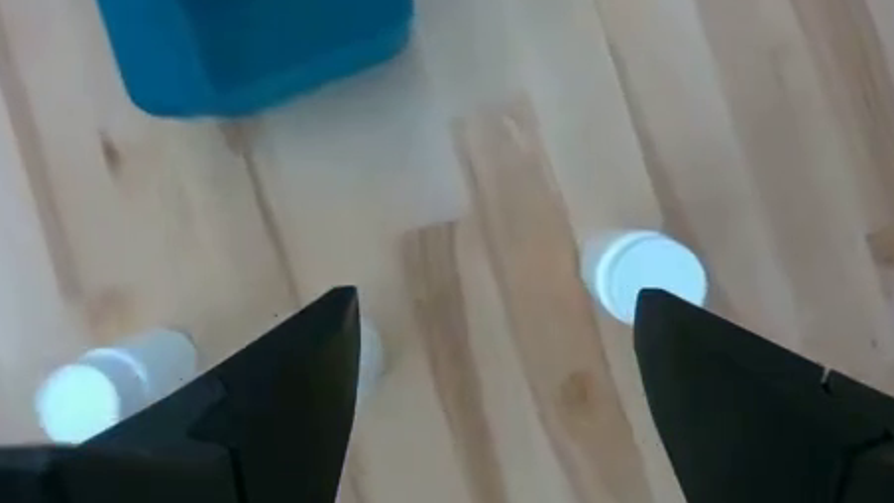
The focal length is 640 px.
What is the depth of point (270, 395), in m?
0.07
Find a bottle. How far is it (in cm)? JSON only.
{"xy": [637, 260], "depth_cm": 28.4}
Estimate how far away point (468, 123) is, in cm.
35.5
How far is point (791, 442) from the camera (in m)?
0.07
